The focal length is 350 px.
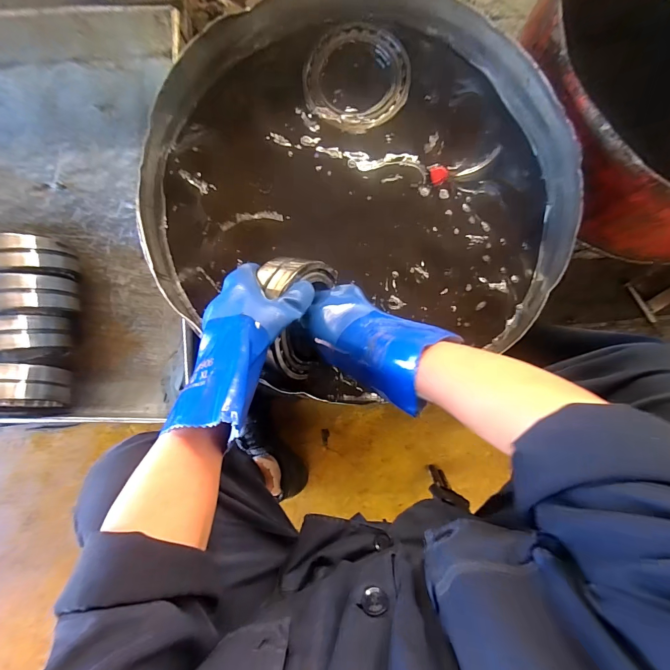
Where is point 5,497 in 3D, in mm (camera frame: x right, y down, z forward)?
(-730, 361, 785)

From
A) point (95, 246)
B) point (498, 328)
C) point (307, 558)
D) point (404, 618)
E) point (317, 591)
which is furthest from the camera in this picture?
point (95, 246)

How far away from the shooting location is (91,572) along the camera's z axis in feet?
0.86

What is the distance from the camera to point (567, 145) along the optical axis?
0.47 m

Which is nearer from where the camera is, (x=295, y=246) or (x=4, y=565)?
(x=295, y=246)

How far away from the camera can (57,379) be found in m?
0.63

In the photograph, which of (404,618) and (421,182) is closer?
(404,618)

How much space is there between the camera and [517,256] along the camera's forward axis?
0.52m

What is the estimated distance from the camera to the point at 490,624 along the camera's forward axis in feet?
0.60

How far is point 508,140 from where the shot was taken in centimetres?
54.3

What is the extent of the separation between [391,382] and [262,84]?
1.627 ft

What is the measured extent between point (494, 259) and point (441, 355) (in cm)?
26.6

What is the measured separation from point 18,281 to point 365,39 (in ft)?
2.21

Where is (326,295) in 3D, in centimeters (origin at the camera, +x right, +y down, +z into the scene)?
(-1.2, -5.3, 47.5)

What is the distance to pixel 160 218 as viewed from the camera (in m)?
0.51

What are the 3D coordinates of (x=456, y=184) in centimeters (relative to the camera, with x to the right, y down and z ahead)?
(18.1, -22.4, 52.9)

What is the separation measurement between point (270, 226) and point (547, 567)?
1.589 feet

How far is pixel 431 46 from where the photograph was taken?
1.737 feet

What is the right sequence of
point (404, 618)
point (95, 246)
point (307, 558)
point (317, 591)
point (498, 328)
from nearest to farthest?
point (404, 618) < point (317, 591) < point (307, 558) < point (498, 328) < point (95, 246)

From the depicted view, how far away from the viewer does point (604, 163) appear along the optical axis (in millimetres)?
486

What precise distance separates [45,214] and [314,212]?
0.57 m

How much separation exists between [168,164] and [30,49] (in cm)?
43.0

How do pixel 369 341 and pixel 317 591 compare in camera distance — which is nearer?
pixel 317 591
